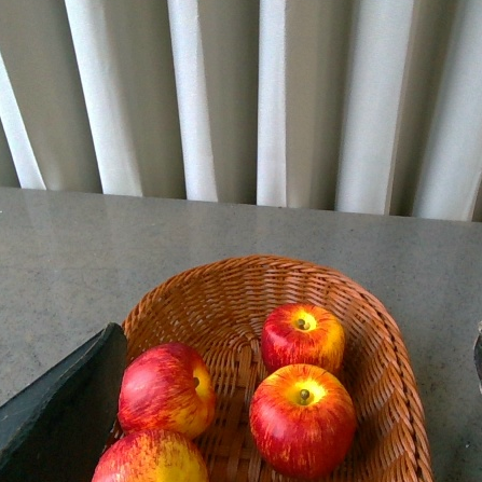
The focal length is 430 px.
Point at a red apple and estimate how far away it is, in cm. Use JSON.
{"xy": [302, 333], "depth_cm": 33.4}
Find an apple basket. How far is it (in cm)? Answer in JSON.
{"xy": [212, 307], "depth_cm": 43.6}
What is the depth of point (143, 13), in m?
0.595
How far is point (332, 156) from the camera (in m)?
0.672
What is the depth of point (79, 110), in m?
0.701
